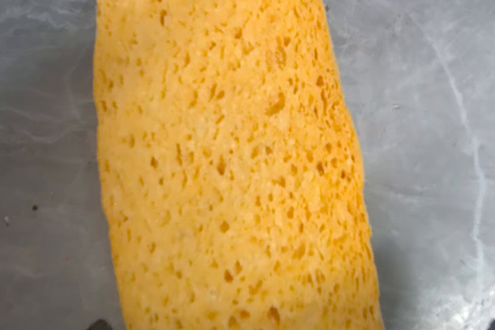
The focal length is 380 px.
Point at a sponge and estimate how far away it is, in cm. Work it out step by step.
Position in the image: (233, 165)
Edge pixels: (104, 210), (363, 174)
Apparent size = sqrt((363 - 104)^2 + (210 - 174)^2) = 261 px
Actual size ≈ 6.8 cm
Depth = focal length * actual size / apparent size = 380 * 6.8 / 261 = 9.9 cm
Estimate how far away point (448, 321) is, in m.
0.124
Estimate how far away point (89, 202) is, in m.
0.130
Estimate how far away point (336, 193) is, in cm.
9.8
